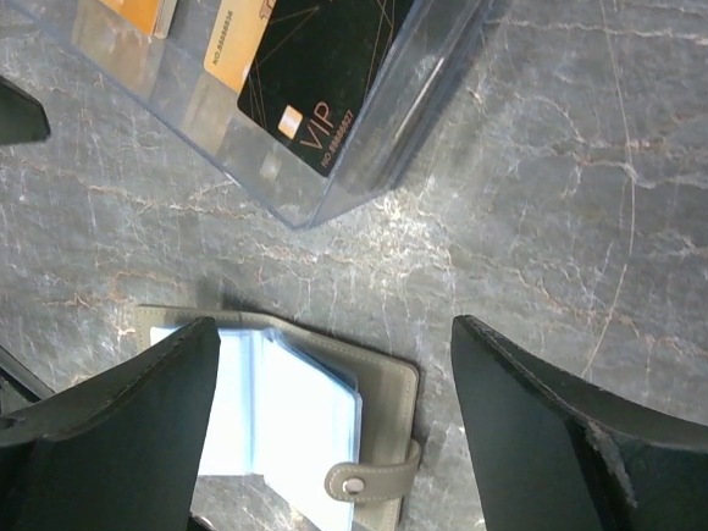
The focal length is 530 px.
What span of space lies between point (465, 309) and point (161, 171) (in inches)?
7.16

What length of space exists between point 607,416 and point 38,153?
1.228 ft

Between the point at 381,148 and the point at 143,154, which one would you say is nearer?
the point at 381,148

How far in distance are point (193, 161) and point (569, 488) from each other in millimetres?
247

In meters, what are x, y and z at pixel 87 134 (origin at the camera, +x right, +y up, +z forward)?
(-0.161, 0.079, 0.312)

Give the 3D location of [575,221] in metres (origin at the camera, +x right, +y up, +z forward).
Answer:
(0.080, 0.016, 0.192)

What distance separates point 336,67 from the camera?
0.20 metres

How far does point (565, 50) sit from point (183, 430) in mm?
165

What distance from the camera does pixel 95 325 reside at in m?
0.37

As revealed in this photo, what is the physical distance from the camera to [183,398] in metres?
0.11

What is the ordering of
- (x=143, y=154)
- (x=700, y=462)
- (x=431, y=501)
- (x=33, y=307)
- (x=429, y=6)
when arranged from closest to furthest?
(x=700, y=462), (x=429, y=6), (x=431, y=501), (x=143, y=154), (x=33, y=307)

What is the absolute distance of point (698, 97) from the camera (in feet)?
0.54

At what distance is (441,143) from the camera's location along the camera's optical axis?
20.7 cm

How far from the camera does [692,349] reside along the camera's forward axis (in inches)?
7.28

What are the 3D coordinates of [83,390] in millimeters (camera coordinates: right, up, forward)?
(-47, -22, 91)

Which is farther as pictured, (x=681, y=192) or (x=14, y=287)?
(x=14, y=287)

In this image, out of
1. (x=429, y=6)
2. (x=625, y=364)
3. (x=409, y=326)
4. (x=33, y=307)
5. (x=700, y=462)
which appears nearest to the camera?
(x=700, y=462)

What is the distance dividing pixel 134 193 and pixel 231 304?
89mm

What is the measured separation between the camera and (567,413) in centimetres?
8.0

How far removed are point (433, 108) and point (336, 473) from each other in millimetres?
157

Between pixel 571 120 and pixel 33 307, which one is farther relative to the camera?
pixel 33 307

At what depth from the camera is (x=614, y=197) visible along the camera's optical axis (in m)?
0.18

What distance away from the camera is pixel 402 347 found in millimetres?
245
